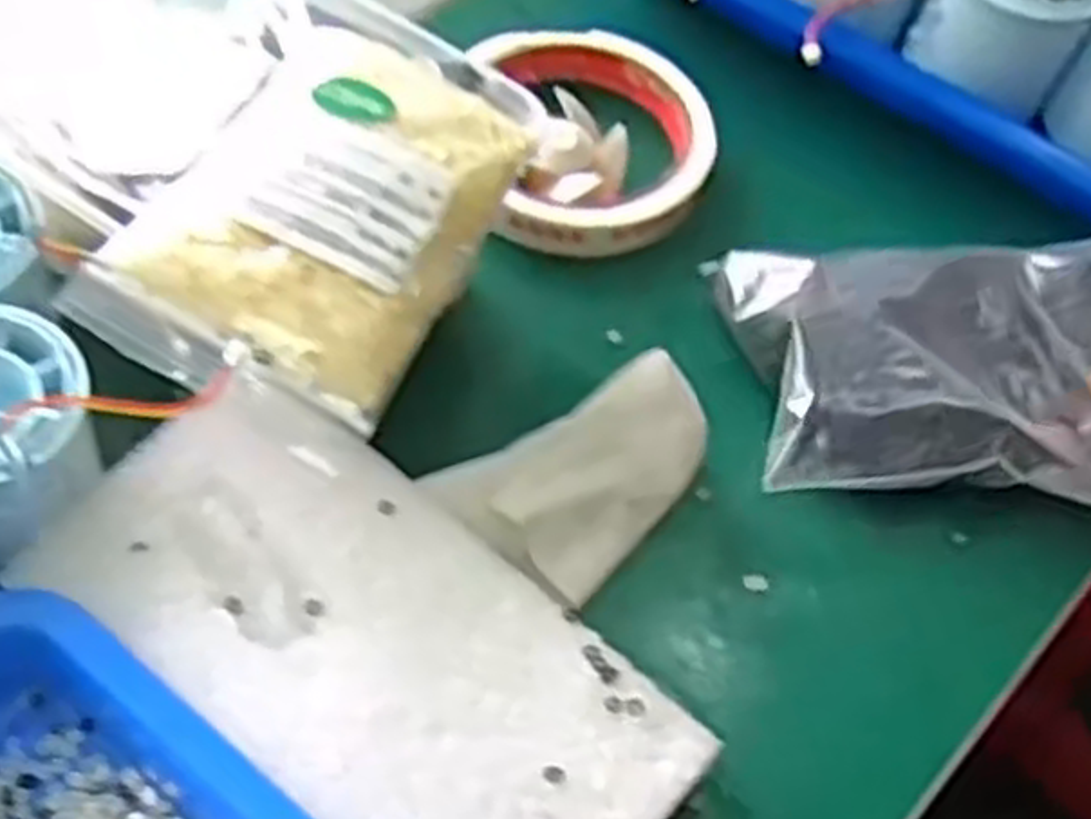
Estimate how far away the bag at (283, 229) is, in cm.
32.4
